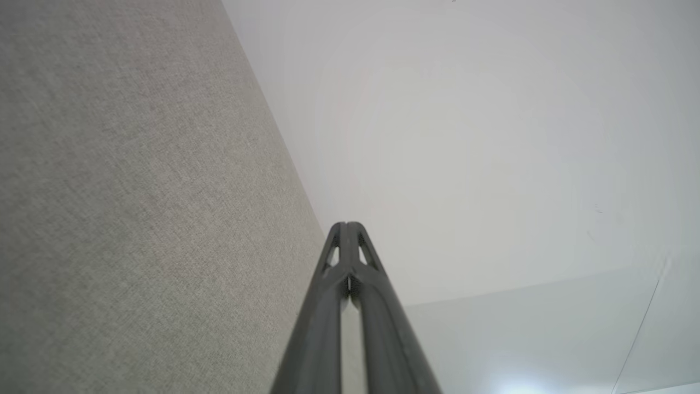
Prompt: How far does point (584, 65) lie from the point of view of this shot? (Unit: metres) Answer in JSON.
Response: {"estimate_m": 0.419}

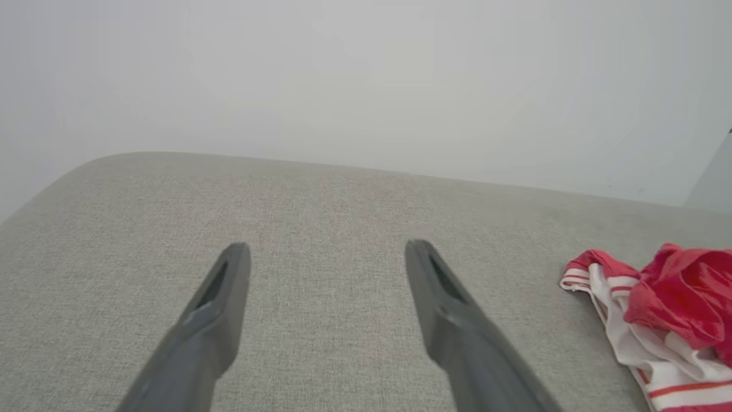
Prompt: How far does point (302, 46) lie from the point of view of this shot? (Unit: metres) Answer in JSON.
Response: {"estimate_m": 0.550}

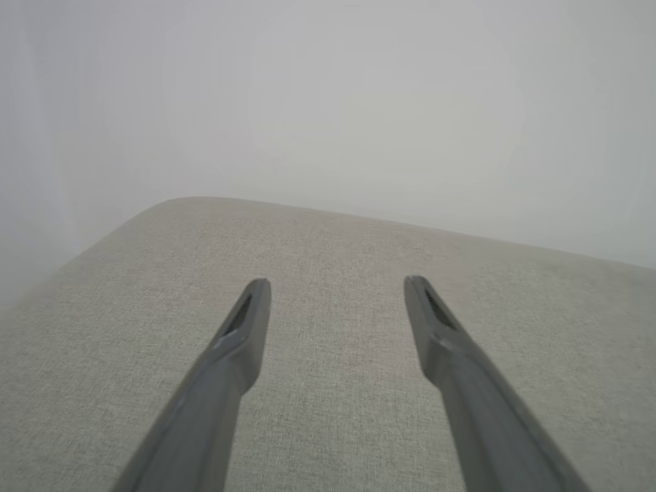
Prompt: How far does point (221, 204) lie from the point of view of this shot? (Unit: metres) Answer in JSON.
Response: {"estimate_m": 0.484}

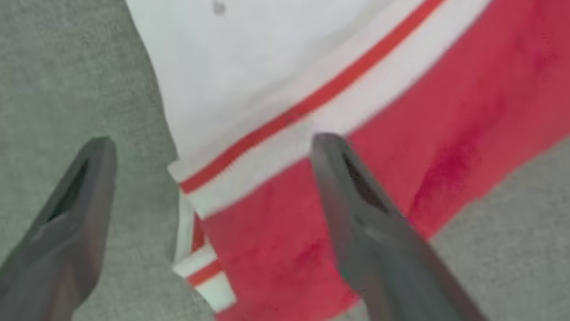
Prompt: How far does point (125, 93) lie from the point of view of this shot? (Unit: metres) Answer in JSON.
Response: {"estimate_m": 0.121}

